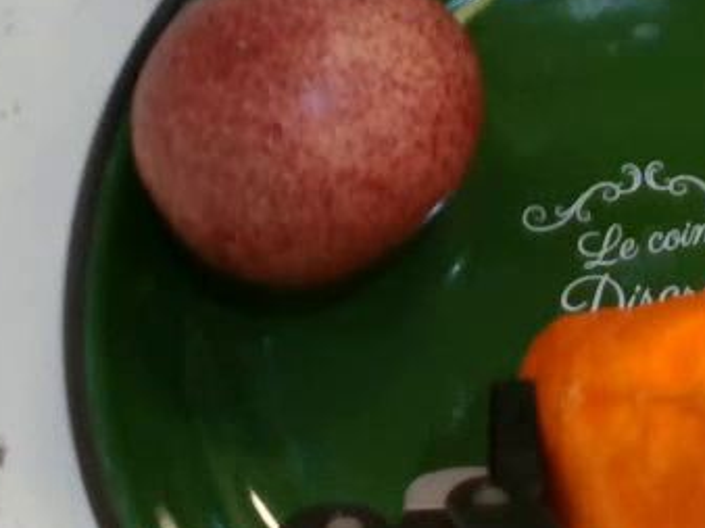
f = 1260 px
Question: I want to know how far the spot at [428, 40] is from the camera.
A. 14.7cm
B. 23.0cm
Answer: B. 23.0cm

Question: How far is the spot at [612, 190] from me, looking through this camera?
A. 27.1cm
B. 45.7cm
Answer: A. 27.1cm

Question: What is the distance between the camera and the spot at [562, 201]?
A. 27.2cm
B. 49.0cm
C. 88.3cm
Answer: A. 27.2cm

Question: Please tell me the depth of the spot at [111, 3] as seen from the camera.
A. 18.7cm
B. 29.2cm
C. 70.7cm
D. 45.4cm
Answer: B. 29.2cm

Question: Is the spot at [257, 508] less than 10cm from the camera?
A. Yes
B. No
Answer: B. No

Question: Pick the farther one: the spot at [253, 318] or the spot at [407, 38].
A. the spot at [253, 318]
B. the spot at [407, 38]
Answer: A. the spot at [253, 318]

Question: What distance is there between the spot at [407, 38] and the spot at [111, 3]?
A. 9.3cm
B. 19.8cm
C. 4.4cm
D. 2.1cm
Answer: A. 9.3cm

